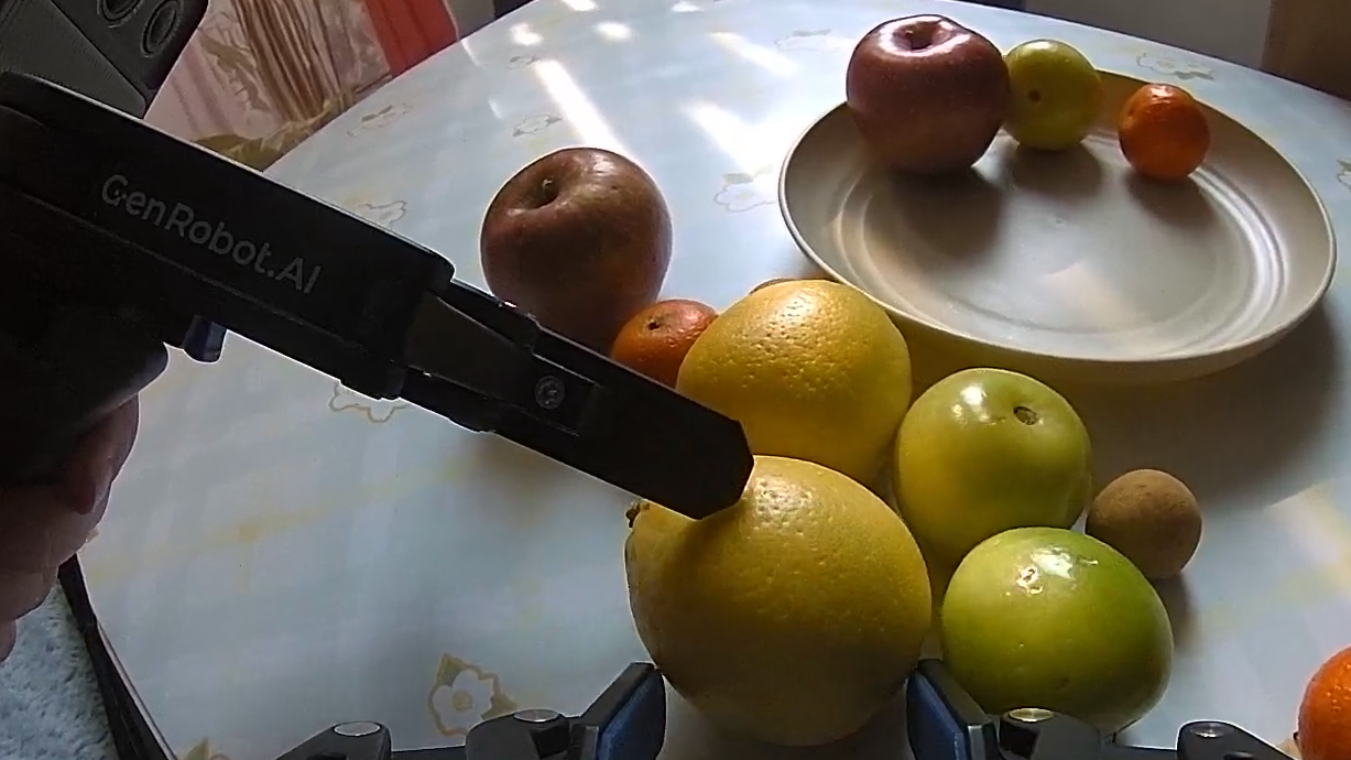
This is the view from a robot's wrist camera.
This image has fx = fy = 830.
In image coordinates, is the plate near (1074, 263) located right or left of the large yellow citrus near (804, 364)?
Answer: right
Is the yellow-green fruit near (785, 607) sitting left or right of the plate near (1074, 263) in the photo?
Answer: left
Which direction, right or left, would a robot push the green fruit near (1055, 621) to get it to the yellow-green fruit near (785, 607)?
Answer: left
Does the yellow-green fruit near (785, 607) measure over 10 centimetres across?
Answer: No
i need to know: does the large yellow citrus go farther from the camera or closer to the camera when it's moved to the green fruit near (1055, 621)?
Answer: closer
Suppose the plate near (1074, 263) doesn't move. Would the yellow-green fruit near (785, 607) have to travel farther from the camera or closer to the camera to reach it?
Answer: farther
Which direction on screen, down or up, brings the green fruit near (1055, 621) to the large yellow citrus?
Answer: up
